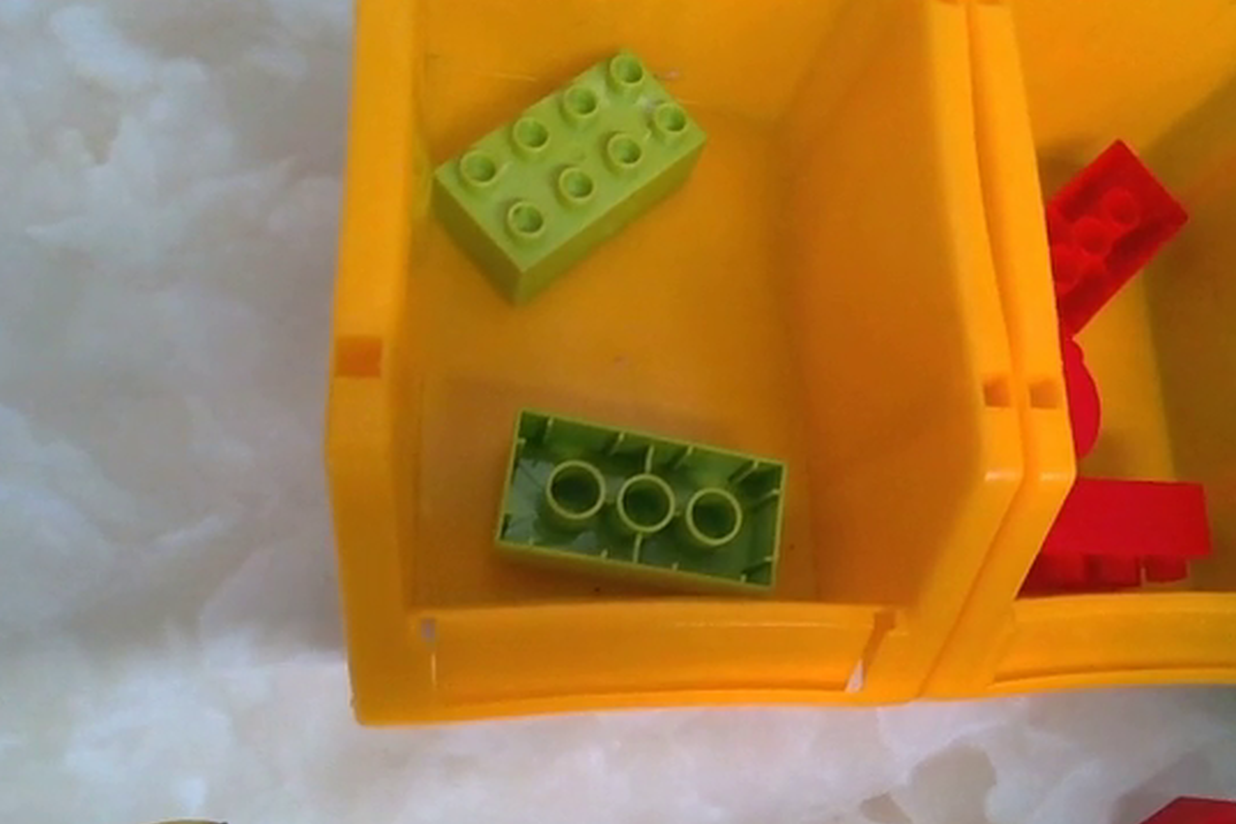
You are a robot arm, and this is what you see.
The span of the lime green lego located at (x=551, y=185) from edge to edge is 34 mm.
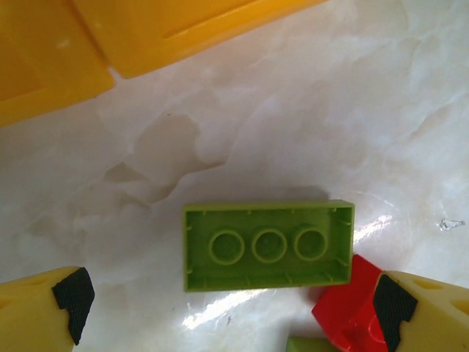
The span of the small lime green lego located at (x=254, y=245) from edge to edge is 32 mm.
